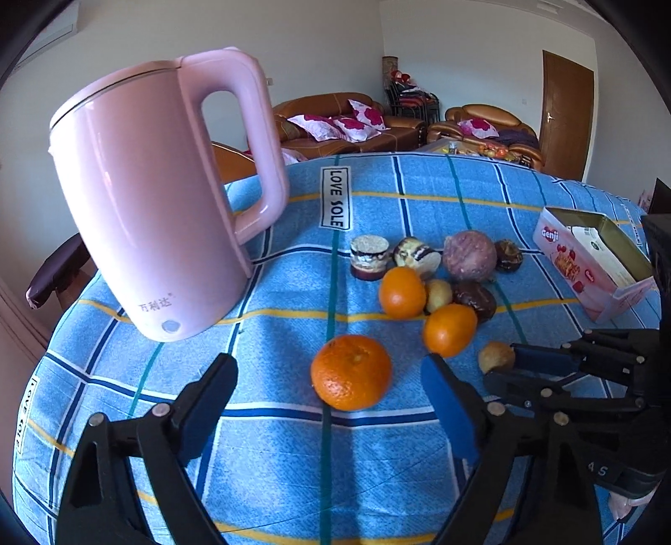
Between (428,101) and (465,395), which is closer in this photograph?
(465,395)

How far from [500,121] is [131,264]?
3993 mm

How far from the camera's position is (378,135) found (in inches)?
87.55

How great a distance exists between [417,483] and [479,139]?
3.407 m

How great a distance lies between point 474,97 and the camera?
258.3 cm

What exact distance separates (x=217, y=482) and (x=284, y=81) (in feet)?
9.762

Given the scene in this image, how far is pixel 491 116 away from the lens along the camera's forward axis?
7.874 feet

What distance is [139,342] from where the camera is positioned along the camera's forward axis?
0.632 feet

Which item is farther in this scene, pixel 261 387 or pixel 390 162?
pixel 390 162

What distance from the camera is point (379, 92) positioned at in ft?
10.210

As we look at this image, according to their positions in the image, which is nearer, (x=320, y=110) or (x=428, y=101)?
(x=320, y=110)

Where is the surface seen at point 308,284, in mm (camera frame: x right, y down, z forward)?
(-17, -2, 220)

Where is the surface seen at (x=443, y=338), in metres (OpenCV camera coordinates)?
(0.073, 0.033, 0.149)

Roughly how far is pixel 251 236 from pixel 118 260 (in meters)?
0.118

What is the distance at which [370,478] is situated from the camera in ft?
0.358

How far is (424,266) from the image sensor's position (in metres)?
0.207

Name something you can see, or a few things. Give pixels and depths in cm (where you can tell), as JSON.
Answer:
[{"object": "tall pink kettle", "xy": [159, 197], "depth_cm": 13.6}, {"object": "open pink tin box", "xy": [596, 260]}, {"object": "brown fruit", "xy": [496, 356], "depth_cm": 13.3}, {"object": "blue checked tablecloth", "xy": [294, 461], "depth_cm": 11.6}, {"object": "large orange", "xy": [351, 371], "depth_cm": 13.1}]

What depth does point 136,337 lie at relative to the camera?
0.645ft
